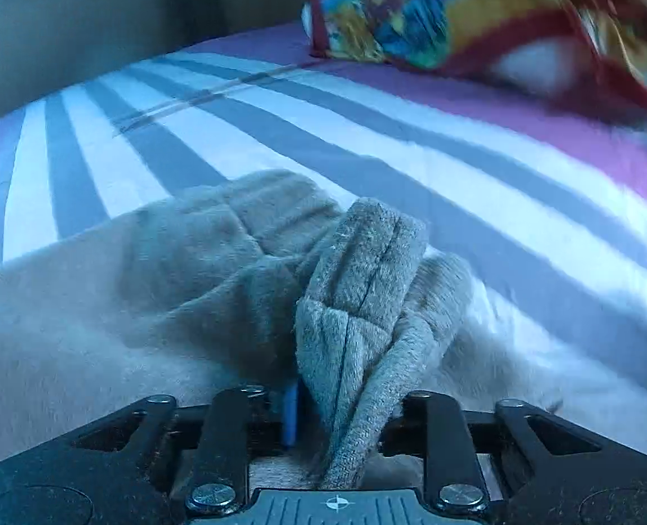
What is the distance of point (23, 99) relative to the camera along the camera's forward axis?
4.144ft

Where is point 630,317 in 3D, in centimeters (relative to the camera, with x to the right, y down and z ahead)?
(16.6, 2.9, 18.3)

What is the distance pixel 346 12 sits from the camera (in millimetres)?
692

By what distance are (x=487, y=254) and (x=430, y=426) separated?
0.553ft

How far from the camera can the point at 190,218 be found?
0.193 metres

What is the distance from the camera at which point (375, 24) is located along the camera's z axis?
0.648m

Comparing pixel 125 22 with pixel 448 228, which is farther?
pixel 125 22

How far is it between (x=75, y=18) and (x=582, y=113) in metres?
1.762

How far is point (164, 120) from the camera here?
497 mm

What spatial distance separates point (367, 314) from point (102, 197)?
31.9cm

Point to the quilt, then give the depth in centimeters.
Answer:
[451, 7], 52.0 centimeters

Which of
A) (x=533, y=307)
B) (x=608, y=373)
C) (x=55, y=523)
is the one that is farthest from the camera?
(x=533, y=307)

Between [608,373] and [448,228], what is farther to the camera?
[448,228]

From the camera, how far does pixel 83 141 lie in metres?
0.489

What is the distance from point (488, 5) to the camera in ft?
1.567

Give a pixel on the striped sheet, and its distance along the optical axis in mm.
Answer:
(282, 131), 412 mm

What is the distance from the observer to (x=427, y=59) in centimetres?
58.8

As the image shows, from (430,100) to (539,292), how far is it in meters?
0.352

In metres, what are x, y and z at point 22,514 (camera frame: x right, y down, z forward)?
(-0.049, 0.040, 0.045)

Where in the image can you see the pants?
(112, 311)
